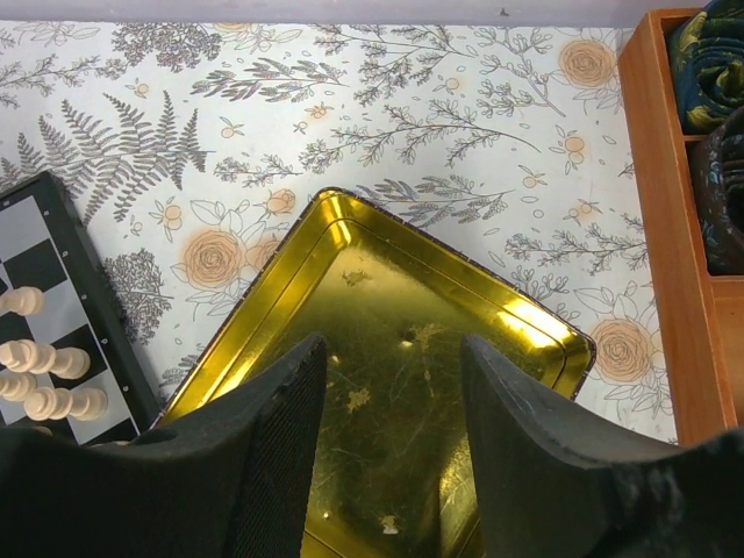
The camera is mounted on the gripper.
Query: Tell me whether the gold tin near x=412, y=291 is left or right of the end effector.
[1] right
[2] left
Result: 1
Query: The gold tin near x=412, y=291: still ahead of the fingertips after they advance 5 cm in the direction they face?
[1] Yes
[2] No
Result: 1
